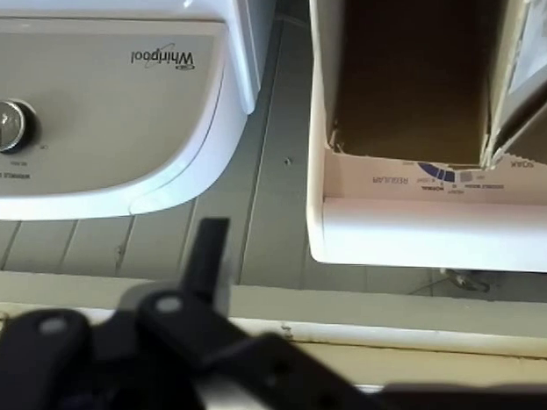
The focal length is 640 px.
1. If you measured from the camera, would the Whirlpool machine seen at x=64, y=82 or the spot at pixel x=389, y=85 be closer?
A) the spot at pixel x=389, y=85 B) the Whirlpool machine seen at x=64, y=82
A) the spot at pixel x=389, y=85
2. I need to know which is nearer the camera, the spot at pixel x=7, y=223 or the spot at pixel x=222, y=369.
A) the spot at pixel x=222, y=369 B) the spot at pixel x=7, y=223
A) the spot at pixel x=222, y=369
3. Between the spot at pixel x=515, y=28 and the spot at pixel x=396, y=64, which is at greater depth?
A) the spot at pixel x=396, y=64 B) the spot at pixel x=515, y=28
A) the spot at pixel x=396, y=64
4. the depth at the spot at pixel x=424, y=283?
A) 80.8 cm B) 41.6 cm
A) 80.8 cm
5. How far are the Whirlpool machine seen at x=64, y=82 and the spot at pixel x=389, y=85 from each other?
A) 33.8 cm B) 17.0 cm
A) 33.8 cm
